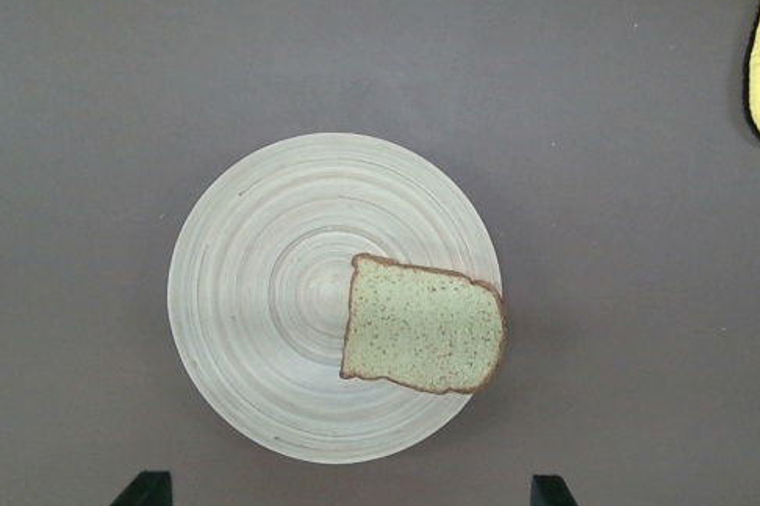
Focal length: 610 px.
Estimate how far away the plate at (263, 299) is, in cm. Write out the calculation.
Physical size ≈ 30.5 cm
Edges: (287, 454), (371, 137)
Apparent size = √((371 − 287)² + (454 − 137)²) = 328 px
Depth = focal length × physical size ÷ apparent size = 610 × 30.5 ÷ 328 = 56.7 cm
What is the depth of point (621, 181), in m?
0.567
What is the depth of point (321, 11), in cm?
55.1
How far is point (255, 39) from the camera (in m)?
0.555
